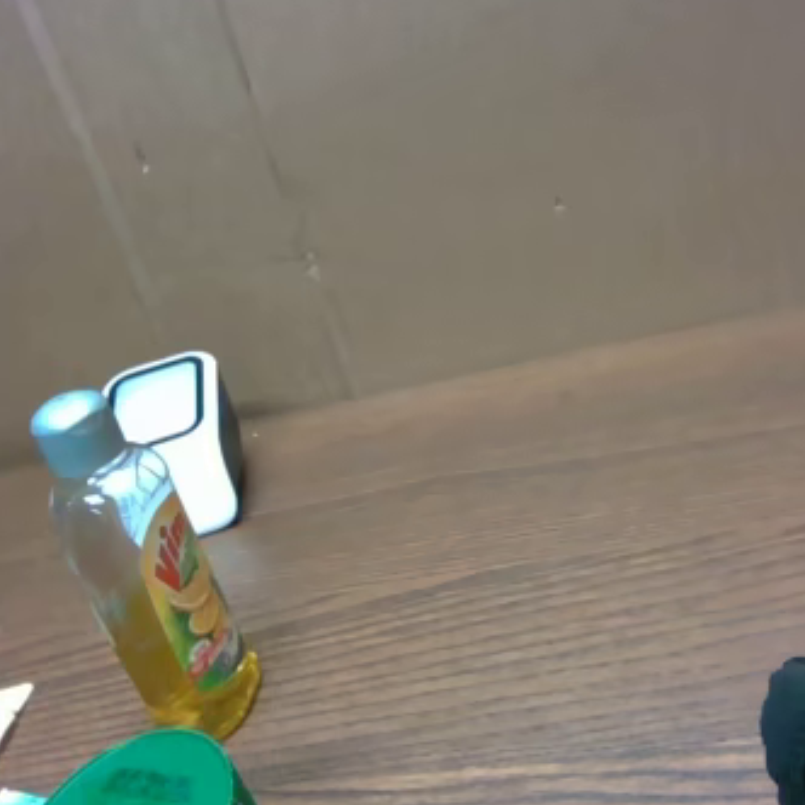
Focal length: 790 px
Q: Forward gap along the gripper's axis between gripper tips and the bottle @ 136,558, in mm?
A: 189 mm.
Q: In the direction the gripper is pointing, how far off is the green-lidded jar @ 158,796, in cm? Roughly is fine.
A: 9 cm.
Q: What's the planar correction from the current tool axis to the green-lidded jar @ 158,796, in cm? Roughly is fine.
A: 7 cm left, 13 cm down.
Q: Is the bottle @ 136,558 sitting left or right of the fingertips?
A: Left.
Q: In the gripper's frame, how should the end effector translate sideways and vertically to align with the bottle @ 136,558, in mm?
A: 103 mm left, 116 mm down.
